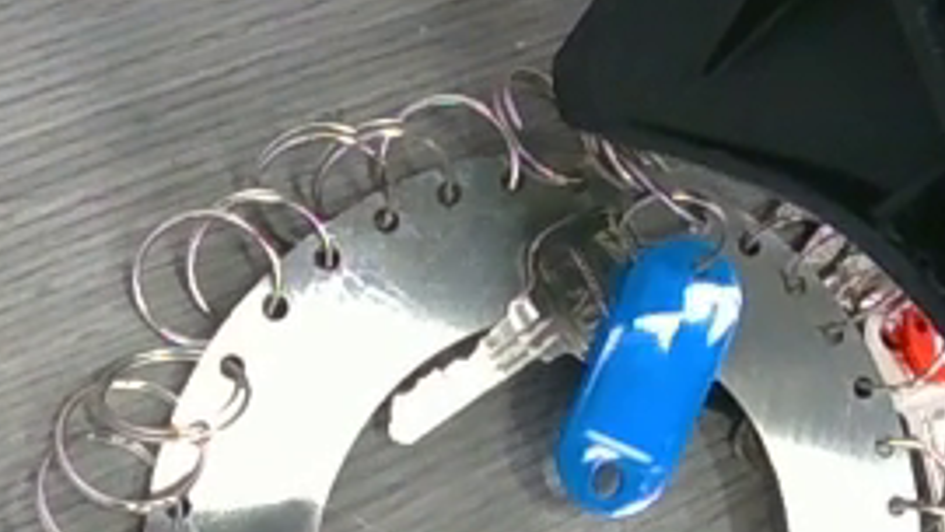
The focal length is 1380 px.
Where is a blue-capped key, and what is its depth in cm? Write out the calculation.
Location: (670, 323)
Edges: (590, 510), (706, 239)
Span in pixels = √((706 − 590)² + (510 − 239)²) = 295 px
True span ≈ 4.9 cm
Distance = focal length × true span ÷ span in pixels = 1380 × 4.9 ÷ 295 = 22.9 cm
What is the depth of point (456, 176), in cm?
23.1
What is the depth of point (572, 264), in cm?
23.7
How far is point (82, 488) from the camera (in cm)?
20.9
